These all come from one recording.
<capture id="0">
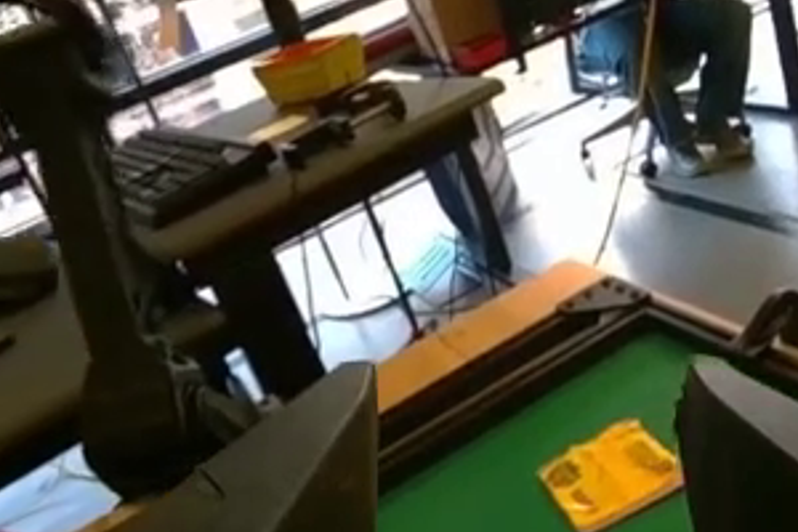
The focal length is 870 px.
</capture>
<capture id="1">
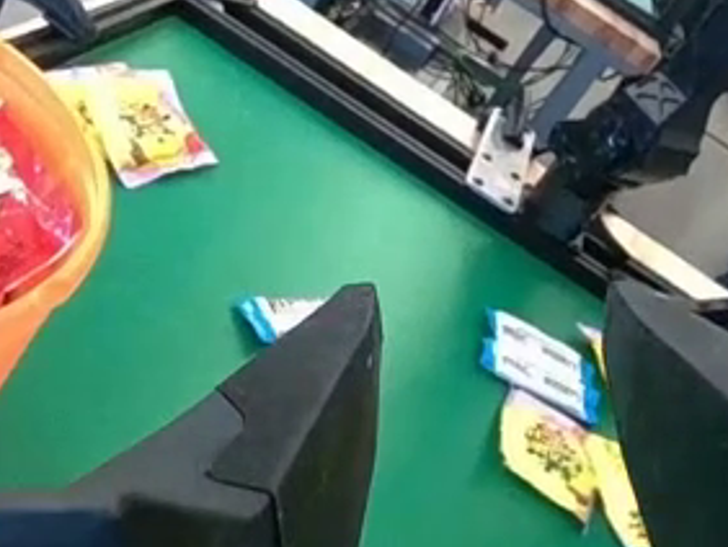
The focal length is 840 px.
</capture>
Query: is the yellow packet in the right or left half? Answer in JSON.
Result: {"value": "right"}
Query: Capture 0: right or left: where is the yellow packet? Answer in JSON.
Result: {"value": "right"}
